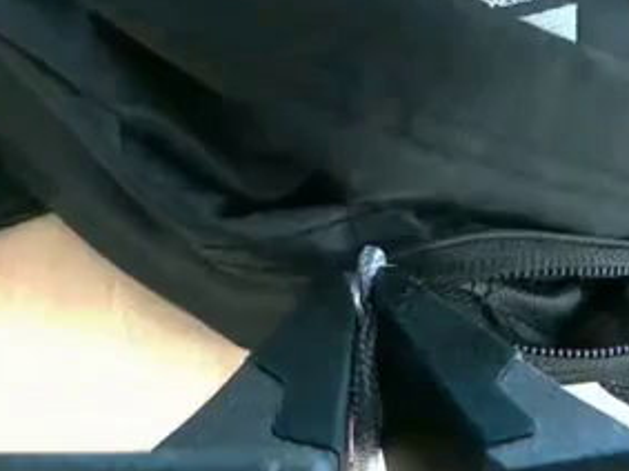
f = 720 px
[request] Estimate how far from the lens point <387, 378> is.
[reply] Approximately 8.8 centimeters
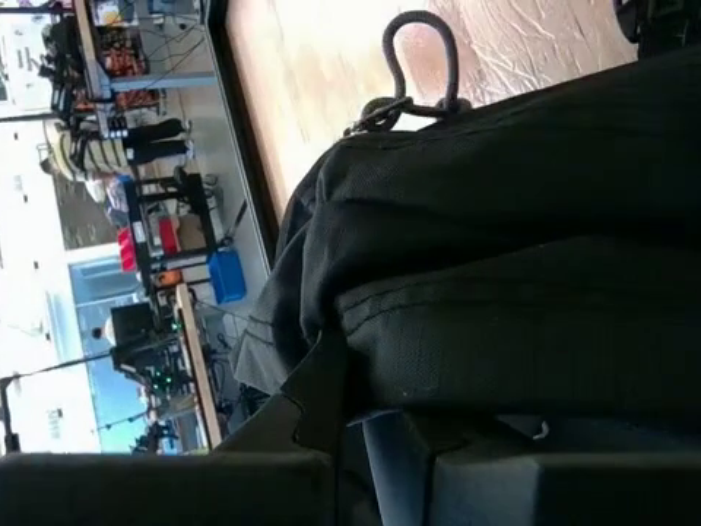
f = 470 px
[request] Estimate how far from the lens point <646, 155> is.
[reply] Approximately 9.0 centimeters
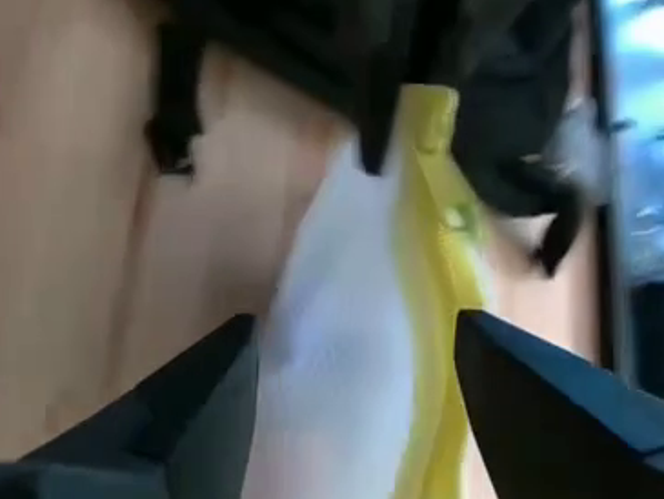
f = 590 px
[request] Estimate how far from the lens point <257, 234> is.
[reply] Approximately 32.4 centimeters
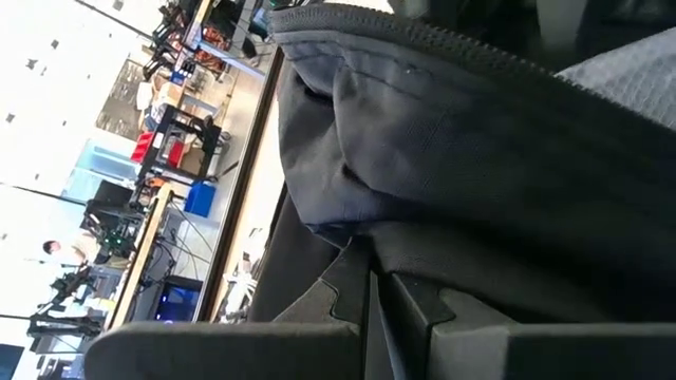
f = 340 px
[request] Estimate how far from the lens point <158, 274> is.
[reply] Approximately 251.8 centimeters
